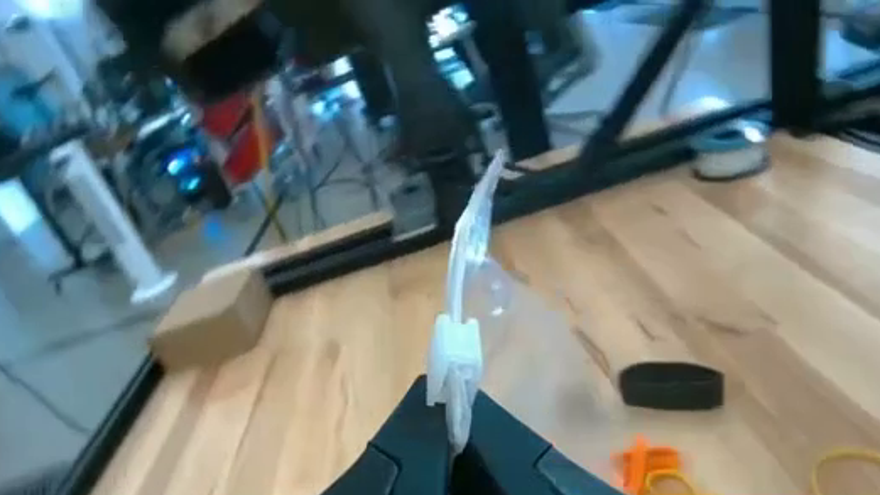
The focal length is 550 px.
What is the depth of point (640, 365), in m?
0.334
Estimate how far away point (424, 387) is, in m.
0.097
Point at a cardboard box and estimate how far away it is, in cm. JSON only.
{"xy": [211, 323], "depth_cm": 56.2}
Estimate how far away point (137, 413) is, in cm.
54.4
